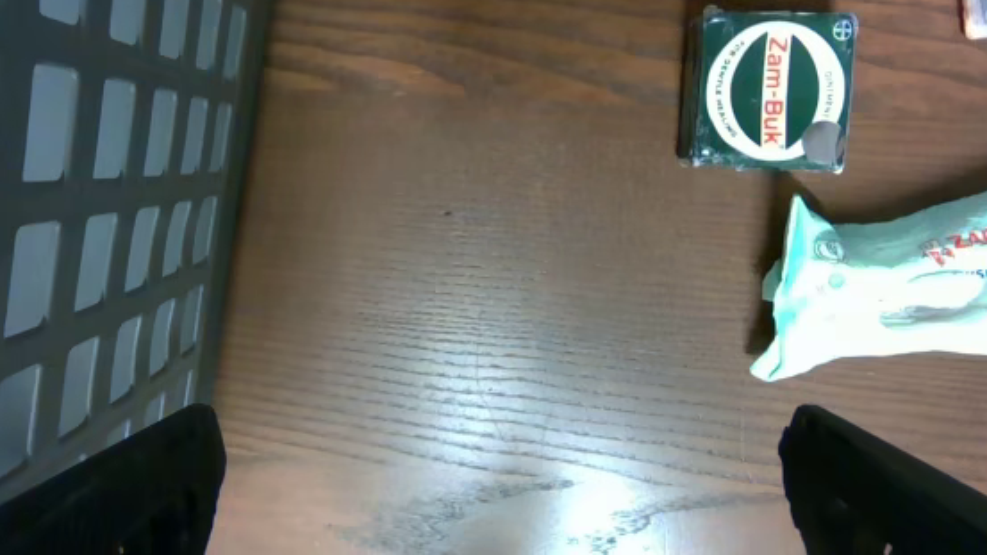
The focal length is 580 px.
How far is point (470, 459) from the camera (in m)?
0.283
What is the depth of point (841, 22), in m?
0.227
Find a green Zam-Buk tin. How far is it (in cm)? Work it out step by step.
Location: (768, 84)
Edges: (764, 166), (771, 12)
Apparent size = sqrt((771 - 764)^2 + (166 - 12)^2) = 154 px
Actual size: about 6.1 cm
Depth = focal length * actual size / apparent size = 580 * 6.1 / 154 = 23.0 cm
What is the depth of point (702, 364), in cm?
27.1
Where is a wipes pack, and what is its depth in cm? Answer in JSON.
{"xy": [930, 281], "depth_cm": 22.4}
